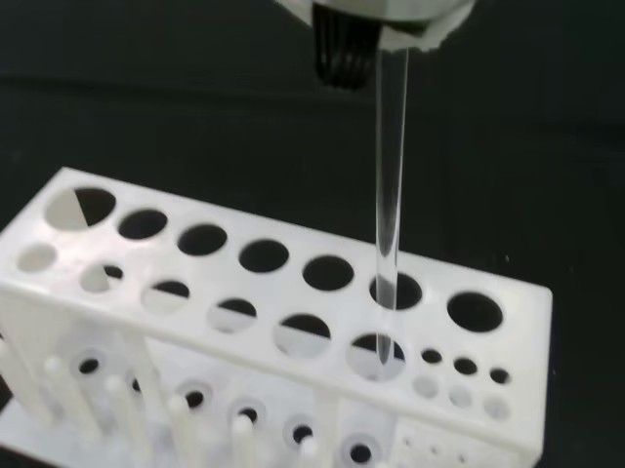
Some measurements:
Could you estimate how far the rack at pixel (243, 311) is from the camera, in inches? around 13.3 inches
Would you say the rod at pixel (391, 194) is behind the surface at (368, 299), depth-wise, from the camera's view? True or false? false
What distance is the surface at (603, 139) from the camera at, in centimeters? around 45.4 centimeters
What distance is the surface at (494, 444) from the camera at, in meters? around 0.200 meters
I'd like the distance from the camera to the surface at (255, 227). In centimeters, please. around 26.1 centimeters
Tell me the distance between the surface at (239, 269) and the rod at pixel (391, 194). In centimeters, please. around 8.4 centimeters
